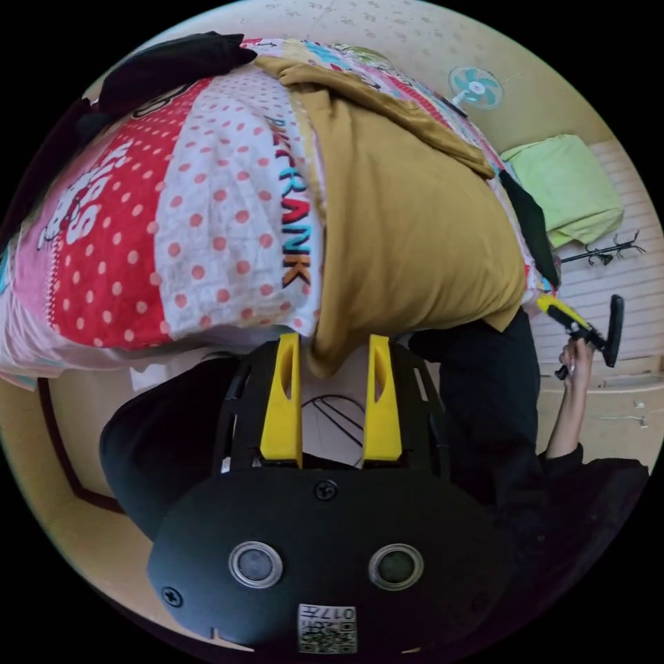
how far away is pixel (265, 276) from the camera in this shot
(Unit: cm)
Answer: I'd say 11.3 cm.
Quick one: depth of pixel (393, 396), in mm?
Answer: 82 mm, roughly.
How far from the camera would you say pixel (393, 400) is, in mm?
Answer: Estimated at 80 mm.
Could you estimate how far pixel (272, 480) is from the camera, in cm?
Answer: Depth: 4.7 cm.
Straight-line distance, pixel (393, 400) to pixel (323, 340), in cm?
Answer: It's about 7.8 cm.
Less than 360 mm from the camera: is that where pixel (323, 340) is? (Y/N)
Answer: Y
